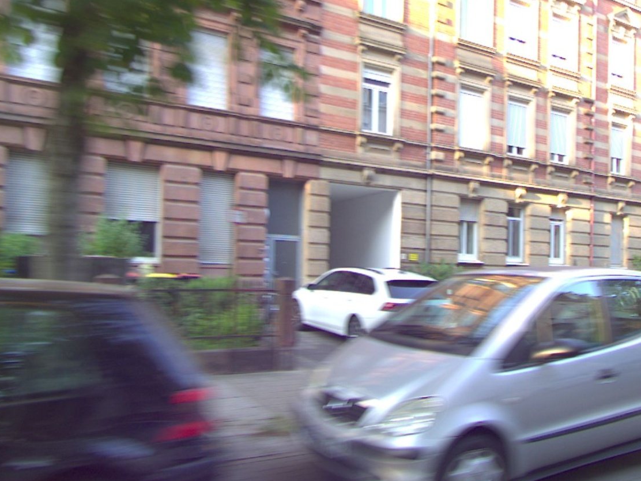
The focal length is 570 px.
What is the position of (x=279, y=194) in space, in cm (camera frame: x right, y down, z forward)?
(-115, -127, 1649)

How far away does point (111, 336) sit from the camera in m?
2.79

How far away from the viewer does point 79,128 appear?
4706 millimetres

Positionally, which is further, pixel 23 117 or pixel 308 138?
pixel 308 138

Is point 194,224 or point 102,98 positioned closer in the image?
point 102,98

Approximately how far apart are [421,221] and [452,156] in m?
2.40

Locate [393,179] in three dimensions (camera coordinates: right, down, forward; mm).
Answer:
(2303, -1814, 17621)

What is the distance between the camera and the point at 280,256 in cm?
1644

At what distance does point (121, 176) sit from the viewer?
47.5 ft

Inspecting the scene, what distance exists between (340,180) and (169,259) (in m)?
5.44

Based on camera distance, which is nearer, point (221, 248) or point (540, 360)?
point (540, 360)

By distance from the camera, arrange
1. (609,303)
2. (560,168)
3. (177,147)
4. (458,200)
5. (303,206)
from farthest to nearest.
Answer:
(560,168)
(458,200)
(303,206)
(177,147)
(609,303)

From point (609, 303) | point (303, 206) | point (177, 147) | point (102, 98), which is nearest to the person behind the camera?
point (609, 303)

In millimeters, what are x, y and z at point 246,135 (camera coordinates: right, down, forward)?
(-1944, -2690, 15619)

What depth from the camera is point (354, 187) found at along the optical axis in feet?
62.6

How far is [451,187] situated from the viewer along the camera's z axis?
18.4 metres

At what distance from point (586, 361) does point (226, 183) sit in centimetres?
1274

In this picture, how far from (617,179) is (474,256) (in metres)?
8.22

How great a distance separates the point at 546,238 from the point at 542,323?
18.3m

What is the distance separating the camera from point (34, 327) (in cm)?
278

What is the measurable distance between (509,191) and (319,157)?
7.40 metres

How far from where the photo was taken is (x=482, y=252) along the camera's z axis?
1899cm

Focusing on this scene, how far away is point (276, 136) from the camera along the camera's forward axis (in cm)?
1594
